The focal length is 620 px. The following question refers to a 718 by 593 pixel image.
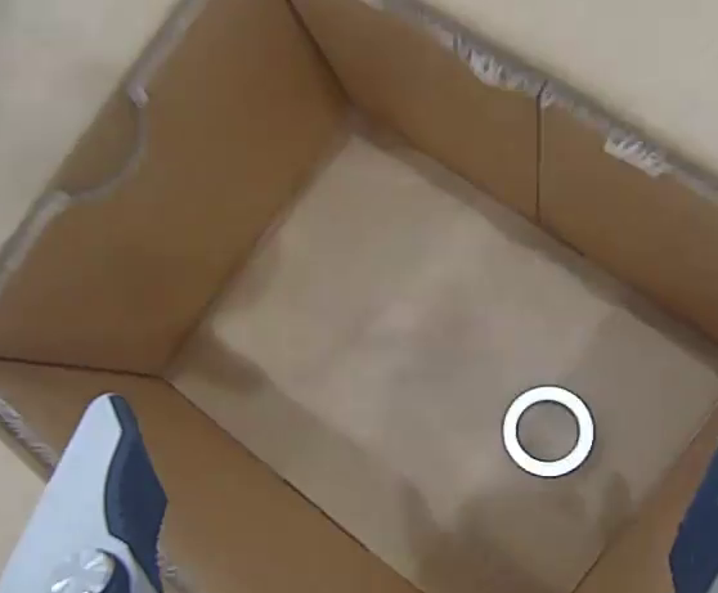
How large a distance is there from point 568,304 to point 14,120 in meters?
0.282

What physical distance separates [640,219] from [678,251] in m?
0.023

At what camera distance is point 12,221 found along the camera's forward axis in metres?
0.276

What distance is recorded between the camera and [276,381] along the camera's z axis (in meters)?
0.395

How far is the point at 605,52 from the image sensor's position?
205mm

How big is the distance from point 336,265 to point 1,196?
0.588 feet

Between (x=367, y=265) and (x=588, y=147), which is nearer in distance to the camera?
(x=588, y=147)

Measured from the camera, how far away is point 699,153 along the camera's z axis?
19.1cm

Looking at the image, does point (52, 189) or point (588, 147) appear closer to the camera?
point (588, 147)

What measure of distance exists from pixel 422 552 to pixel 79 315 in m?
0.221

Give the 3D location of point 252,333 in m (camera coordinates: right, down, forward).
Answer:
(-0.069, 0.025, 0.406)

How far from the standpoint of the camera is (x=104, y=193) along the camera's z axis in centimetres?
29.0

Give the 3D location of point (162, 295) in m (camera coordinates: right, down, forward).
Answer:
(-0.110, 0.000, 0.363)

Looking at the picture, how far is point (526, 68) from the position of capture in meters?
0.221

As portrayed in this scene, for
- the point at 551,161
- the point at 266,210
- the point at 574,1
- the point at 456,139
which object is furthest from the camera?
the point at 266,210

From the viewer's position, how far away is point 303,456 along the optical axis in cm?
38.0

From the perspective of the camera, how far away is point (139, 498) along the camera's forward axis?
0.335 ft

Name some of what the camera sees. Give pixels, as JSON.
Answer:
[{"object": "small white ring", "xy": [547, 431]}]
